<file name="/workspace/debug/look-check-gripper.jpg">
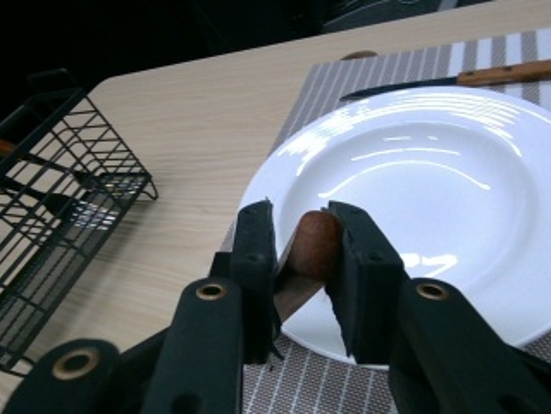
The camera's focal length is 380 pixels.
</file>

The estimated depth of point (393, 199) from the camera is 26.9 cm.
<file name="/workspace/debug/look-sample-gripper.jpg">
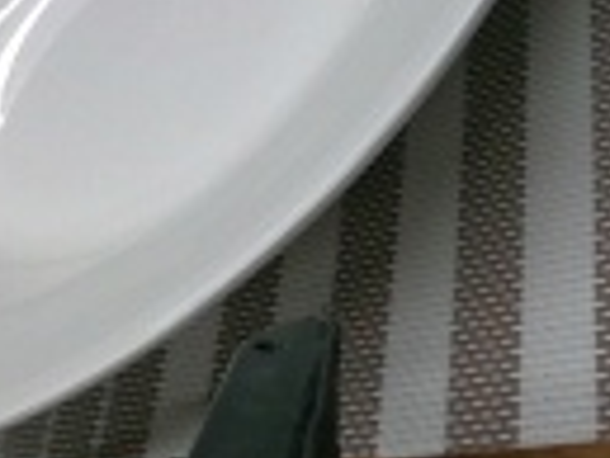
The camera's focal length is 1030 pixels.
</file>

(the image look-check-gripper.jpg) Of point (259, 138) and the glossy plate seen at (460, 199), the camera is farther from point (259, 138).
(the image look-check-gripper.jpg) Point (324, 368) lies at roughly 21.5 cm from the camera.
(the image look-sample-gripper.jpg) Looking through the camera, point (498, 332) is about 15.0 cm away.
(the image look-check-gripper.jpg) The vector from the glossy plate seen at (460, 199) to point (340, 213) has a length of 18.0 cm.
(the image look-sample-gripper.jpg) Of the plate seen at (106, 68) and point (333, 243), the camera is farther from the plate seen at (106, 68).
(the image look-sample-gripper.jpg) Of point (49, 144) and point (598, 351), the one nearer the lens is point (598, 351).
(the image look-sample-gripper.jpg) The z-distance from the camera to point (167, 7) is 24.0 cm.
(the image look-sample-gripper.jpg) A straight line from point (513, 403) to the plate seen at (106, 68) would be 13.6 cm long.
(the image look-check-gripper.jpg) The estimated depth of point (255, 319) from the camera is 7.8 cm.
